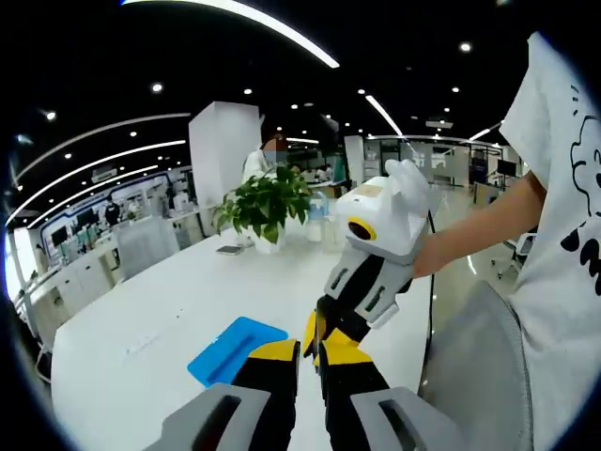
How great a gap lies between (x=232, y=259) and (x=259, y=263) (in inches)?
5.75

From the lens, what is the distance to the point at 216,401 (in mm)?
46

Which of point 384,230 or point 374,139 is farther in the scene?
point 374,139

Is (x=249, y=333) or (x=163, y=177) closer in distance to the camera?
(x=249, y=333)

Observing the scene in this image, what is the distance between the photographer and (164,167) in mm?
4180

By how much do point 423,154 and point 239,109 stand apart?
208.09 inches

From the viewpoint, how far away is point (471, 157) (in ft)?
13.74

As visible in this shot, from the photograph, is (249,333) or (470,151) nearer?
(249,333)

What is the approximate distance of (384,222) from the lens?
13.7 cm

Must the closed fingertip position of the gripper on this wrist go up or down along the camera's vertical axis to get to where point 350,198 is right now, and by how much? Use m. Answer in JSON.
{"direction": "up", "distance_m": 0.095}

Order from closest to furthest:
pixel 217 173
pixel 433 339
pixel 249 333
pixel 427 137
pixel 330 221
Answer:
pixel 433 339 → pixel 249 333 → pixel 330 221 → pixel 217 173 → pixel 427 137

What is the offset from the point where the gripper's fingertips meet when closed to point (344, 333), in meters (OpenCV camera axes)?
(0.026, 0.023, 0.052)

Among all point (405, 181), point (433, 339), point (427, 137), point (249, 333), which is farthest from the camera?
point (427, 137)

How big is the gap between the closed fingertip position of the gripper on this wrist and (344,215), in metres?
0.10

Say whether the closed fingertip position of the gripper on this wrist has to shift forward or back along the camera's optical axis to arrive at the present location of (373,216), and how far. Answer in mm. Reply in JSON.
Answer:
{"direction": "forward", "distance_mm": 24}

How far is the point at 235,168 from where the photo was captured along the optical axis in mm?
2924

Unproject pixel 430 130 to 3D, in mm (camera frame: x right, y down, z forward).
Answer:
(3670, -3532, 4585)

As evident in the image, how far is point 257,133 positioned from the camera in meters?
3.14

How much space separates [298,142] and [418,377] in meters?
5.86

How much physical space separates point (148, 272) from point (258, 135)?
326.2 cm

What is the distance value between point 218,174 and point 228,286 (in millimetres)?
2778

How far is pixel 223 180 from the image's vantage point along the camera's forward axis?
9.167 ft

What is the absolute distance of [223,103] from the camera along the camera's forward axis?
2.41 m

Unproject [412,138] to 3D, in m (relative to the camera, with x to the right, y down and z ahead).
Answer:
(3.198, -3.353, 5.064)

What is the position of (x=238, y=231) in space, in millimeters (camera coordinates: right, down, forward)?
(-306, -52, 792)

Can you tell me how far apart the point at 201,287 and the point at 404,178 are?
2.200 ft

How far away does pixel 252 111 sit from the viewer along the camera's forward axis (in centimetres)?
291.5
